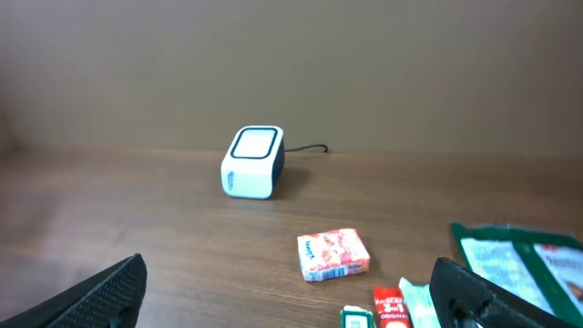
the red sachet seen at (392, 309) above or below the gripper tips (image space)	below
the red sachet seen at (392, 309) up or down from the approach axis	down
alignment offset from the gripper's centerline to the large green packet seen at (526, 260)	right 25.3 centimetres and down 15.2 centimetres
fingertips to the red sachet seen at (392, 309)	23.5 centimetres
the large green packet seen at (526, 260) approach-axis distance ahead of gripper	17.1 centimetres
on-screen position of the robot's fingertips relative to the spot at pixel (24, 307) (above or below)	above
